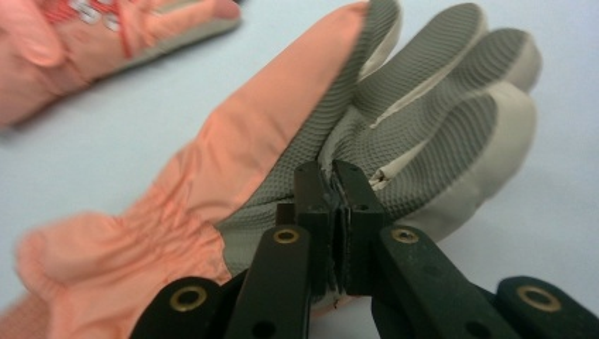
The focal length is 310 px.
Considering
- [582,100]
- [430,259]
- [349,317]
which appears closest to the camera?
[430,259]

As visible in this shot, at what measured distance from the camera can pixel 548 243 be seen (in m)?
0.14

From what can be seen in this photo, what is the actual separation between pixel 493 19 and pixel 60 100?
1.017 feet

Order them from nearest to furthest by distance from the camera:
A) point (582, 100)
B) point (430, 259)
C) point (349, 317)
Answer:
point (430, 259)
point (349, 317)
point (582, 100)

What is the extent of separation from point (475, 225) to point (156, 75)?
0.722 ft

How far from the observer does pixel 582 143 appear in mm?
158

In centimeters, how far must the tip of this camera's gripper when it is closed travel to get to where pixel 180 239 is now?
7.5

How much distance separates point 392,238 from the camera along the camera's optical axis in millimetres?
69

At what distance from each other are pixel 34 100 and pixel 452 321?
10.32 inches

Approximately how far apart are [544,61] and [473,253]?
0.445ft

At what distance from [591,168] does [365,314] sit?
0.13 metres

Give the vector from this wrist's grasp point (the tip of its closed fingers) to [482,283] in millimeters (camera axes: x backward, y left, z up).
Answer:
(-19, -70, -43)

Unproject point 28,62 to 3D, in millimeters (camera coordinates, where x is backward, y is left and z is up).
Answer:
(-192, 170, 67)

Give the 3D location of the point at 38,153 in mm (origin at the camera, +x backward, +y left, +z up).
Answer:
(-197, 168, 10)

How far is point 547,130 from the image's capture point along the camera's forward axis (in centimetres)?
16.3

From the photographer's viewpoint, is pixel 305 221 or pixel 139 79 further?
pixel 139 79

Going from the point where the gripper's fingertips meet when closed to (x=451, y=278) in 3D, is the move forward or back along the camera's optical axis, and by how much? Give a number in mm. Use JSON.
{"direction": "back", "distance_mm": 57}

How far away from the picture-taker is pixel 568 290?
12.7 centimetres

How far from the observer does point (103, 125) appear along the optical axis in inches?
7.94

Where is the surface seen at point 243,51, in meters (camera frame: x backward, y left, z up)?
(-0.219, 0.039, 0.084)

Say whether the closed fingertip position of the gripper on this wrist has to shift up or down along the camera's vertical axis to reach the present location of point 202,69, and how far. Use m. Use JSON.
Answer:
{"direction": "up", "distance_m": 0.076}

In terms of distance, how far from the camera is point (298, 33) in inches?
8.71

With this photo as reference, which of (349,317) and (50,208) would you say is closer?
(349,317)

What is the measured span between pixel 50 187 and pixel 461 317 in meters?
0.22

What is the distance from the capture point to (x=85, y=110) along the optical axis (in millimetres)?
210

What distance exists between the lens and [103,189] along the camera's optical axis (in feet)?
0.58
